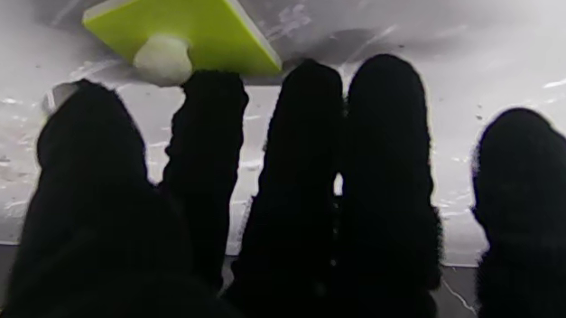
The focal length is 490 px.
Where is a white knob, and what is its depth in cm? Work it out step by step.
Position in the image: (163, 65)
Edges: (134, 60), (190, 60)
Size in the image = 190 - 134 = 56 px
Actual size ≈ 1.4 cm
Distance from the camera = focal length * actual size / size in the image = 490 * 1.4 / 56 = 12.2 cm
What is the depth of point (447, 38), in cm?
11.9
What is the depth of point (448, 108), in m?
0.153
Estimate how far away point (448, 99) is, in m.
0.147
